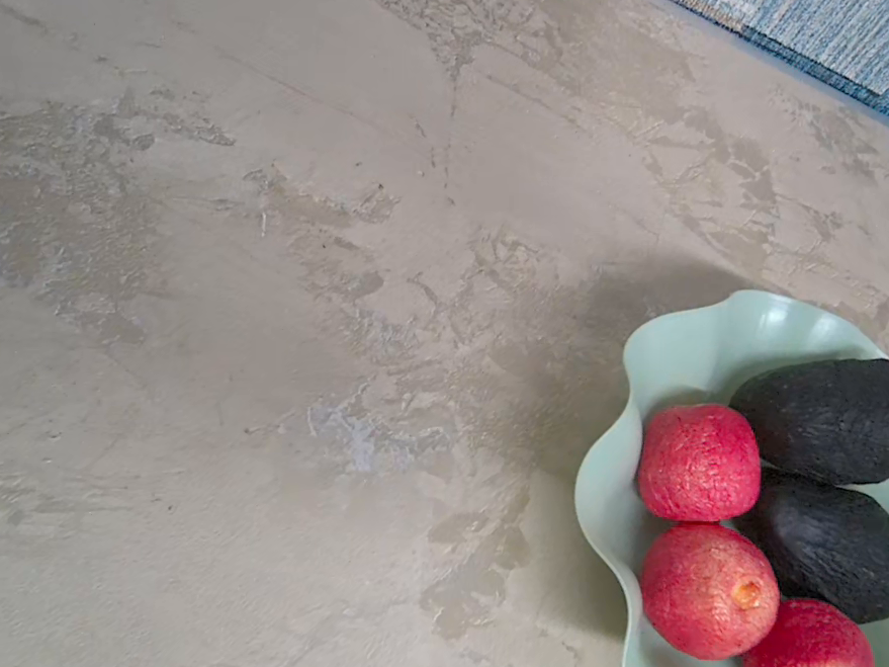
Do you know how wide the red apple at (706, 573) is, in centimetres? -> Best guess: 5.5cm.
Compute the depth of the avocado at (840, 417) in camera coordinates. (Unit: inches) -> About 12.6in from the camera.
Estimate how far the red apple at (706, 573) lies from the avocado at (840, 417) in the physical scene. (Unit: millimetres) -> My estimate is 98mm.
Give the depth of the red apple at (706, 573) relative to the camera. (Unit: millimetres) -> About 293mm.
